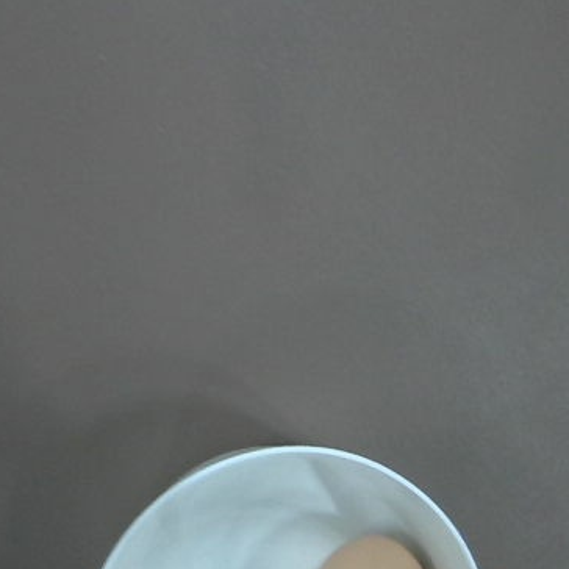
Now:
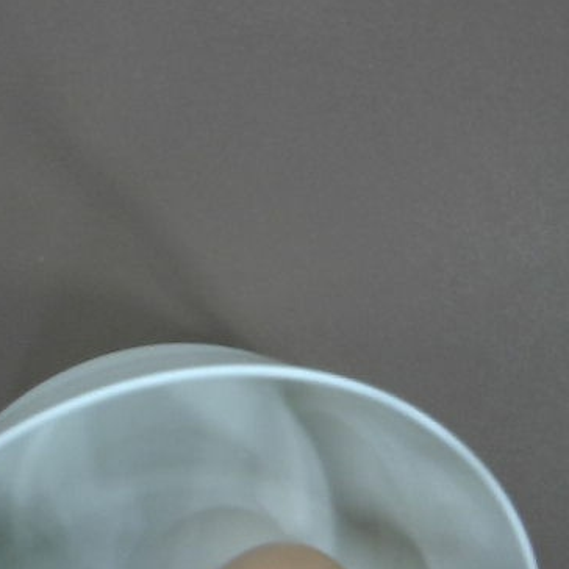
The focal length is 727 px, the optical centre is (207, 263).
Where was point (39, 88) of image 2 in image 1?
[217, 284]
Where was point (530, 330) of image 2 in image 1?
[510, 446]
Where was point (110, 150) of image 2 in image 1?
[256, 323]
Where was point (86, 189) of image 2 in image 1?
[240, 346]
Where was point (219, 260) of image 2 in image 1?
[319, 394]
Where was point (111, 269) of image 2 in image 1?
[252, 397]
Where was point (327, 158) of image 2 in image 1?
[387, 333]
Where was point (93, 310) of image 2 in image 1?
[239, 422]
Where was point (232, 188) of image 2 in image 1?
[329, 349]
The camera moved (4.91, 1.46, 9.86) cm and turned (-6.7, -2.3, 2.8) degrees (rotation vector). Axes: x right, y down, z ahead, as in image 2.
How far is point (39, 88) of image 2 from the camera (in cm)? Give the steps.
Same point in image 1: (217, 284)
Lens distortion: small
Corrected for the turn = (217, 284) rotated by (6.7, 2.3, -2.8) degrees = (245, 198)
Disparity in x = 245 - 39 = 206 px
Pixels from centre = 245 - 207 = 38 px
Depth = (focal length × move right - pixels from centre × move ahead) / disparity = (727 × 4.91 - 38 × 9.86) / 206 = (3569.57 - 374.68) / 206 = 3194.89 / 206 = 15.5 cm
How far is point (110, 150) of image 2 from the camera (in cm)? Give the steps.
Same point in image 1: (256, 323)
Lens distortion: small
Corrected for the turn = (256, 323) rotated by (6.7, 2.3, -2.8) degrees = (286, 235)
Disparity in x = 286 - 110 = 176 px
Pixels from centre = 286 - 207 = 79 px
Depth = (focal length × move right - pixels from centre × move ahead) / disparity = (727 × 4.91 - 79 × 9.86) / 176 = (3569.57 - 778.94) / 176 = 2790.63 / 176 = 15.9 cm
